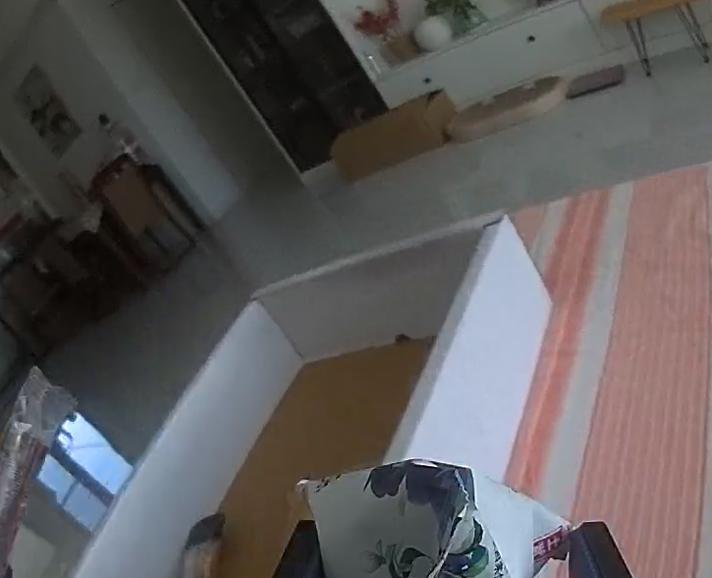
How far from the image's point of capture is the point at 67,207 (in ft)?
16.136

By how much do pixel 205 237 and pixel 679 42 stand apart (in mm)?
3284

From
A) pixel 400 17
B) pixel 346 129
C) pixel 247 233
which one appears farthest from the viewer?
pixel 247 233

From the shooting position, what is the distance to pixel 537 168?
2.119 m

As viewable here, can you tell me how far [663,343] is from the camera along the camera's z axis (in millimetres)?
395

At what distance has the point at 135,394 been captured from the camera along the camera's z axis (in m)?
2.805

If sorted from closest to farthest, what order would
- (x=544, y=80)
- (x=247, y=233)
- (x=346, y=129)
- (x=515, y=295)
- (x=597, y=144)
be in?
(x=515, y=295), (x=597, y=144), (x=544, y=80), (x=346, y=129), (x=247, y=233)

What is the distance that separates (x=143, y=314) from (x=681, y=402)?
12.328 feet

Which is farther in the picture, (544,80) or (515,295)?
(544,80)

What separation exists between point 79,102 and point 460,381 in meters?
4.708

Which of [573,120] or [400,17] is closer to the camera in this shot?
[573,120]

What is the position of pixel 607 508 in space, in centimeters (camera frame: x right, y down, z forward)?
(14.7, 12.8, 31.6)

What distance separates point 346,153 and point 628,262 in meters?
2.737

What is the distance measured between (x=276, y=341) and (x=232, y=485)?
17.2 cm

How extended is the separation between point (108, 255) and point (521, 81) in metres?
2.887

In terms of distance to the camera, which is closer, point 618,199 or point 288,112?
point 618,199

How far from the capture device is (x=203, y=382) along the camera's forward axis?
0.594m

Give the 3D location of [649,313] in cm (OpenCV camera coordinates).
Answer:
(22.5, 1.4, 42.9)

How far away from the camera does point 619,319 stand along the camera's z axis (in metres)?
0.445

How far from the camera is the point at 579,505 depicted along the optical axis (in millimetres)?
330

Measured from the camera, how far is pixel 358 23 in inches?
119.08

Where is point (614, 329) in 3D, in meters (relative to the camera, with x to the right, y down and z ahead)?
(0.199, 0.028, 0.439)

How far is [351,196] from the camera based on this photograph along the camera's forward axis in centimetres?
305.9
